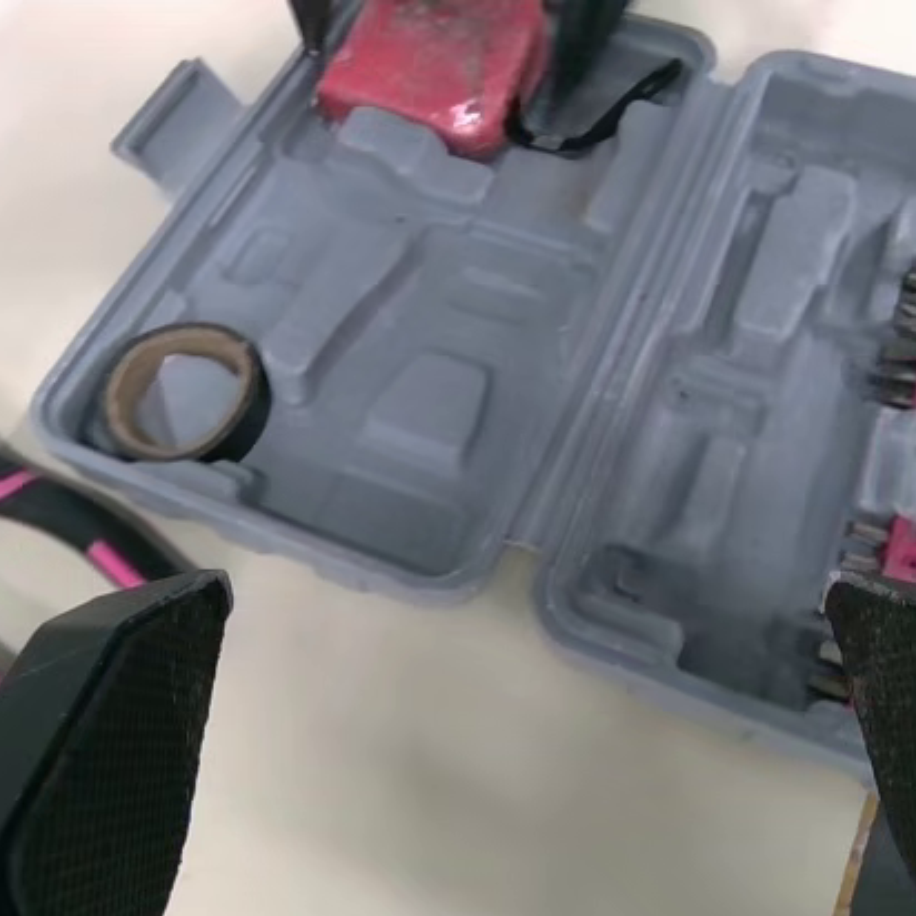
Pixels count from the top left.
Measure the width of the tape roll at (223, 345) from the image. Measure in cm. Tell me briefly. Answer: 4.1 centimetres or so.
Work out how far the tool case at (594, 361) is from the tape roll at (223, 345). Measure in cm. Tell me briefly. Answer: Estimated: 9.4 centimetres.
